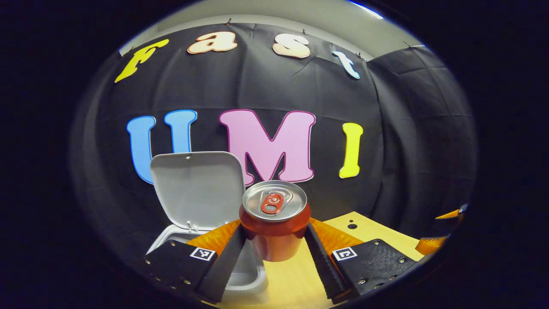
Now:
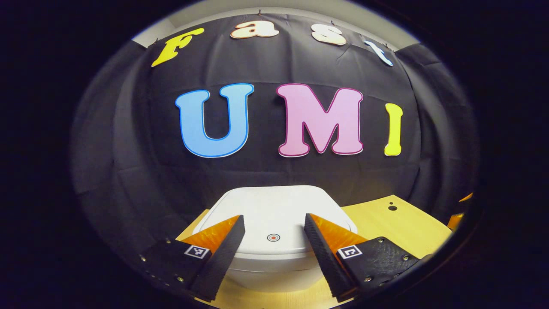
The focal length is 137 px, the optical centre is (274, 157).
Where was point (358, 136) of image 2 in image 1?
[308, 163]
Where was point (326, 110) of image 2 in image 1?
[271, 139]
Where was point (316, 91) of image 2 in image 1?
[262, 116]
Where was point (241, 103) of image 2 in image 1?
[184, 132]
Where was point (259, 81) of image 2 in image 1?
[203, 107]
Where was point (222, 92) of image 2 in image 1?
[166, 119]
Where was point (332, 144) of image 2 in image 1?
[279, 173]
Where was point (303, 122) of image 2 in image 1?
[246, 153]
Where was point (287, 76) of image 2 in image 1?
[232, 100]
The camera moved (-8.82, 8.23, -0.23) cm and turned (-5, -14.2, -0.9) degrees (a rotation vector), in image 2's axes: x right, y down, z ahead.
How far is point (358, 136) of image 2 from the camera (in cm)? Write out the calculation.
Match in image 1: (308, 163)
Lens distortion: too large to triangulate
Depth by eye ≈ 49.2 cm
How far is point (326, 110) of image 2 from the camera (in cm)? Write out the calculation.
Match in image 1: (271, 139)
Lens distortion: too large to triangulate
Depth by eye ≈ 47.1 cm
